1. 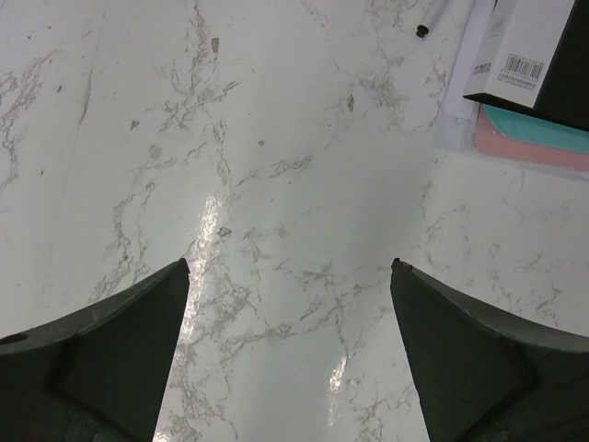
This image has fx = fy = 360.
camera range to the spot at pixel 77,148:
0.330 metres
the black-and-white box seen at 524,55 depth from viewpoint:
0.252 metres
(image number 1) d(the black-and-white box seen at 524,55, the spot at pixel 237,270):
0.270 metres
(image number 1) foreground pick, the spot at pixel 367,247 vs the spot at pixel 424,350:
the spot at pixel 424,350
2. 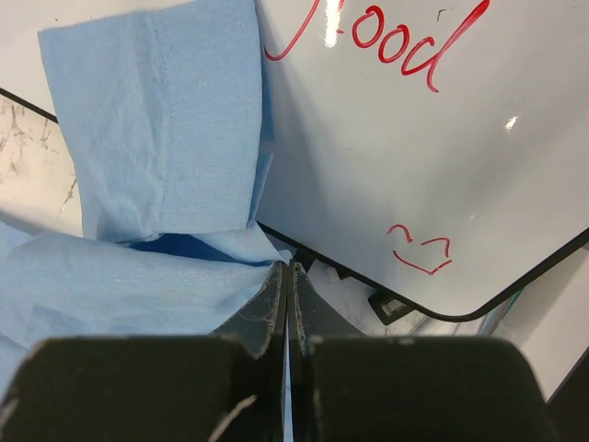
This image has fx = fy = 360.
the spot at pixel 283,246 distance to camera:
0.253 metres
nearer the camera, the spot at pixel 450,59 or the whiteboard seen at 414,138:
the spot at pixel 450,59
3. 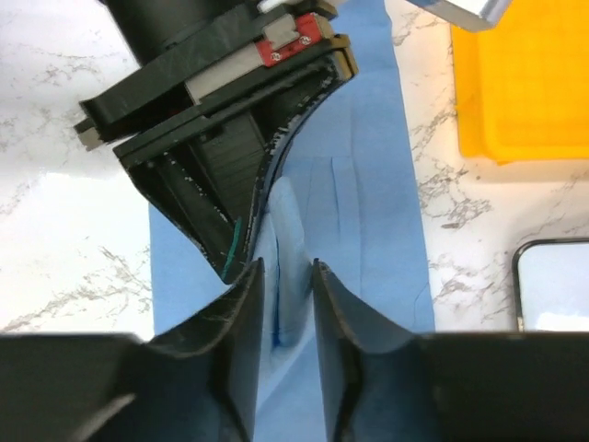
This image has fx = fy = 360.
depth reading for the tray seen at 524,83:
0.389 metres
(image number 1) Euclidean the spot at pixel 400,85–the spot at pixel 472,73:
0.053 metres
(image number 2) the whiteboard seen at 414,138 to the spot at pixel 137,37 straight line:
0.147 metres
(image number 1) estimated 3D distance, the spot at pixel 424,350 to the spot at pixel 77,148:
0.342 metres
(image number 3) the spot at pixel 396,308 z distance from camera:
0.344 metres
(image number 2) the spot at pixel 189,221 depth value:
0.172 metres
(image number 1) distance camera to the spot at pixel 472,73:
0.272 metres
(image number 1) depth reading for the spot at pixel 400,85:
0.288 metres
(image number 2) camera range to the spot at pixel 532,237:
0.178 metres
